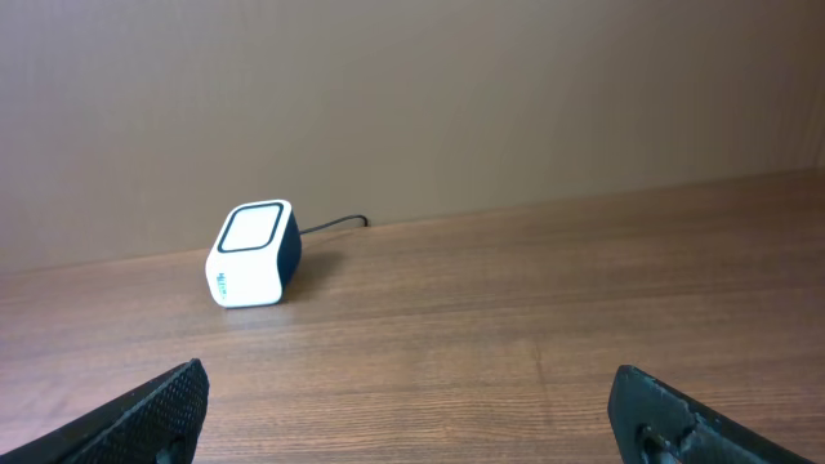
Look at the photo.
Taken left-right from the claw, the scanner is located 18.0cm to the left.
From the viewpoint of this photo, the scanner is 48.1cm away.
